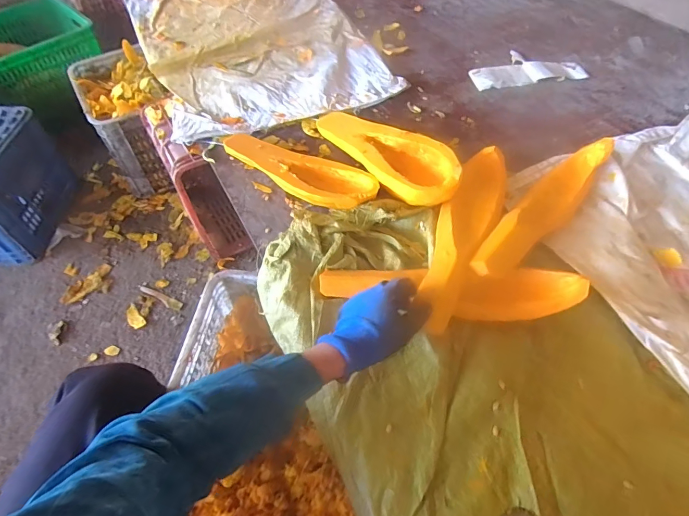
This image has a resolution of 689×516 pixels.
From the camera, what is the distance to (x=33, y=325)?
39.99 inches

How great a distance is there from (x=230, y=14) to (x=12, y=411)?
1226 millimetres

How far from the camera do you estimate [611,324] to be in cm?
57.7

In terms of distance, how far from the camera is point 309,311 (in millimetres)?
627

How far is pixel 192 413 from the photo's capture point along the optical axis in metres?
0.367

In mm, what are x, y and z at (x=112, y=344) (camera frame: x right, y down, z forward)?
(-583, 217, 1003)

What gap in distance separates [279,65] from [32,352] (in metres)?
0.953

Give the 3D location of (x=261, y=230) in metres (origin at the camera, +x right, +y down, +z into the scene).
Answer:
(-0.155, -0.051, 0.745)

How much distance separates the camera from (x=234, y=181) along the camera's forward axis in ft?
2.680

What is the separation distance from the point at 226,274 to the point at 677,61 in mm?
1191

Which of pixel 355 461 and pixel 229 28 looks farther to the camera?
pixel 229 28

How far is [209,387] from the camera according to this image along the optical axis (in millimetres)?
387

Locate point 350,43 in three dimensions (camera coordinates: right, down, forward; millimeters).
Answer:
(14, -590, 1105)

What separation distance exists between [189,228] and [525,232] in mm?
967

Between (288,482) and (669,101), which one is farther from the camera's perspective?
(669,101)

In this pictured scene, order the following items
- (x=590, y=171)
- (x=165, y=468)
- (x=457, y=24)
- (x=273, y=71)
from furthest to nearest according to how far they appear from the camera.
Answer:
(x=457, y=24)
(x=273, y=71)
(x=590, y=171)
(x=165, y=468)

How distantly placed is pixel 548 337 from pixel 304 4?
3.887 ft

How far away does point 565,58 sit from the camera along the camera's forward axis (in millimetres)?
1034

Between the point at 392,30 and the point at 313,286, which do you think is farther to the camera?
the point at 392,30

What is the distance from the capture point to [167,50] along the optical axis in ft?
3.734

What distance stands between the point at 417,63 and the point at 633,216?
2.083 ft

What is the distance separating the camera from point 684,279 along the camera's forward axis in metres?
0.646

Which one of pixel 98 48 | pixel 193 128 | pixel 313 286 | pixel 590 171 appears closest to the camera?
pixel 313 286
